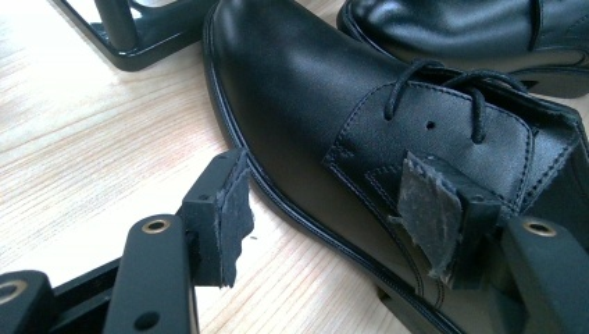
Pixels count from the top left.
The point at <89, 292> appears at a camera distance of 6.3 centimeters.
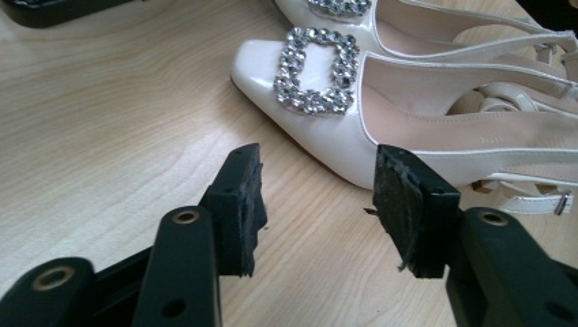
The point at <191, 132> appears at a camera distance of 16.2 centimeters.
